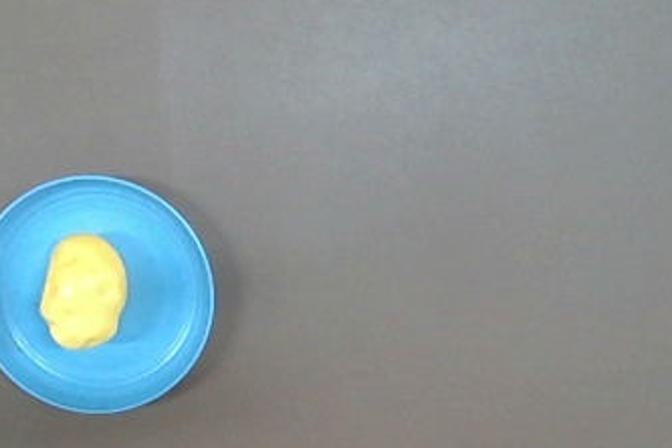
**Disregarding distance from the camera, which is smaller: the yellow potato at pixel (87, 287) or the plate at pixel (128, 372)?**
the yellow potato

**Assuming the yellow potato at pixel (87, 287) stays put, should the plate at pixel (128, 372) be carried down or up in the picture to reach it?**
up

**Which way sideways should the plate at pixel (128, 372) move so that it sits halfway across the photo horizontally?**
right

